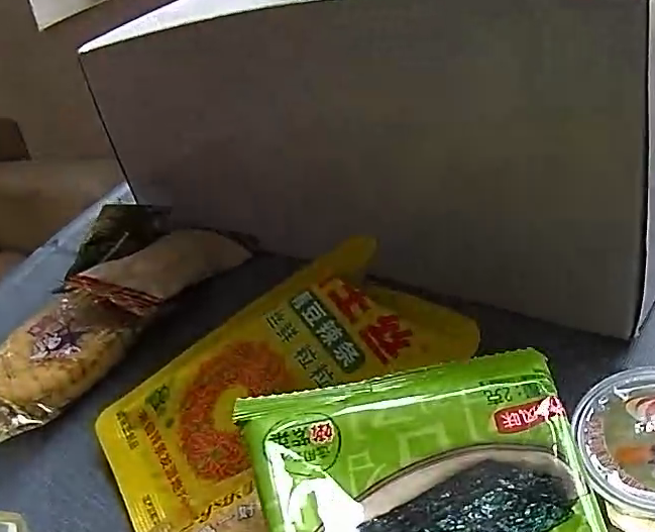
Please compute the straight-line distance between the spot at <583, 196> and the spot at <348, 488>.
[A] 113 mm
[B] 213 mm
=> [A]
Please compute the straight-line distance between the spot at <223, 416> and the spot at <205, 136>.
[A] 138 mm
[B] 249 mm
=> [A]
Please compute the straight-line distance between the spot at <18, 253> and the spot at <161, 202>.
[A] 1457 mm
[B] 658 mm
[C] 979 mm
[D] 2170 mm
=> [C]
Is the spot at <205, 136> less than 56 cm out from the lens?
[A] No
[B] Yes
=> [B]
